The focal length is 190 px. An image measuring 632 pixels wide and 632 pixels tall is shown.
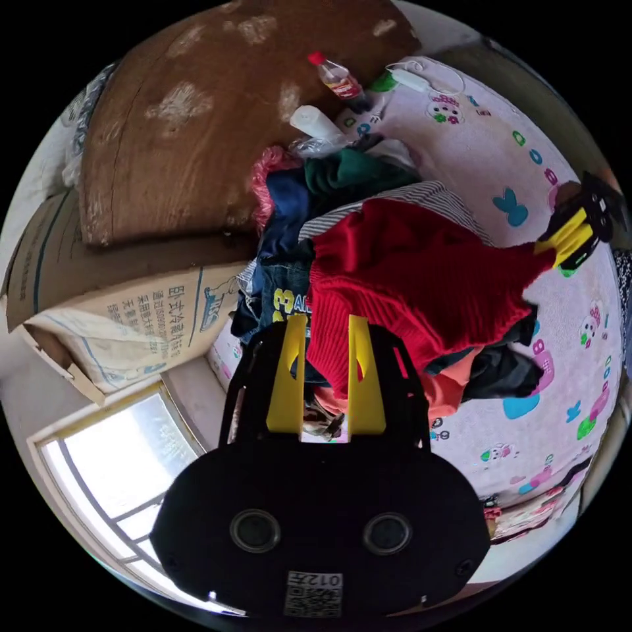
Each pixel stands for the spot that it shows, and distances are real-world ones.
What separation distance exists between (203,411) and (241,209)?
63.50 inches

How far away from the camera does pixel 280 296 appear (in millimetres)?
377

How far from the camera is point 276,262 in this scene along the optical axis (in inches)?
15.19

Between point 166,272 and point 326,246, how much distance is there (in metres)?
0.53

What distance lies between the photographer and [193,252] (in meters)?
0.56

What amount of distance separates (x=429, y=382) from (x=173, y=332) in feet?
3.44

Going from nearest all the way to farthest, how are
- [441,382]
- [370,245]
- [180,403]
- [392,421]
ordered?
[392,421], [370,245], [441,382], [180,403]

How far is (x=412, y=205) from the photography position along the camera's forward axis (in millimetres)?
277

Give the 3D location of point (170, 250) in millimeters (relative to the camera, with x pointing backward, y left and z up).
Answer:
(-488, 517, 242)

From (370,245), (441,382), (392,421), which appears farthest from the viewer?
(441,382)

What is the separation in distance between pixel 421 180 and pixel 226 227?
2.257 ft

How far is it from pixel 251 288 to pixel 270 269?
10.17 inches

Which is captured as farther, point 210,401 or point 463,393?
point 210,401

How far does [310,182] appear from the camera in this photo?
412 millimetres

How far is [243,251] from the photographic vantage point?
2.371 feet

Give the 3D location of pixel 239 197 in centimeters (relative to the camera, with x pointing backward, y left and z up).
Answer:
(-53.0, 28.2, 43.3)

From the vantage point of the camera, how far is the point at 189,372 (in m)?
1.40

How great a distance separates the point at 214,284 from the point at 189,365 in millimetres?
1196

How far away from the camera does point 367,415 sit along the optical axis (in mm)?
66

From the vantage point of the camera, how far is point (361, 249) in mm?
270

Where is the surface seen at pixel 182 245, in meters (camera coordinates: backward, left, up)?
(-0.525, 0.495, 0.268)

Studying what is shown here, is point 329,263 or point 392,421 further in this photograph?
point 329,263

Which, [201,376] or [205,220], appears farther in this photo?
[201,376]
